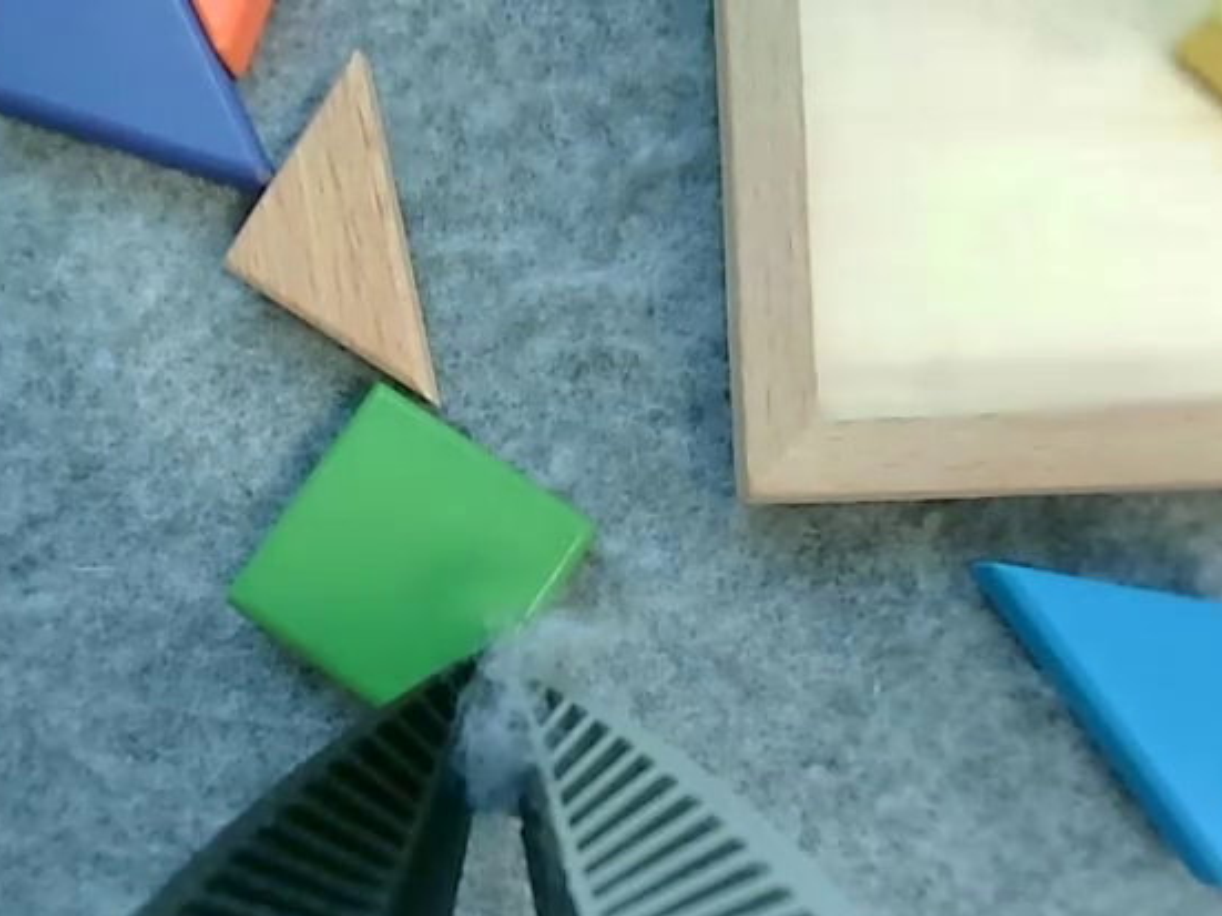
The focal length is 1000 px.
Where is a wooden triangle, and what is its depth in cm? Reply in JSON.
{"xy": [342, 233], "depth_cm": 13.4}
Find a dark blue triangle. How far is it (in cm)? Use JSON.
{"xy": [118, 76], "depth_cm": 13.7}
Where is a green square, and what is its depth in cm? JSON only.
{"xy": [409, 566], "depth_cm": 12.9}
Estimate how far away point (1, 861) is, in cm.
13.9
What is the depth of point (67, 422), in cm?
14.4
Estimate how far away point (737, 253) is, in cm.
13.0
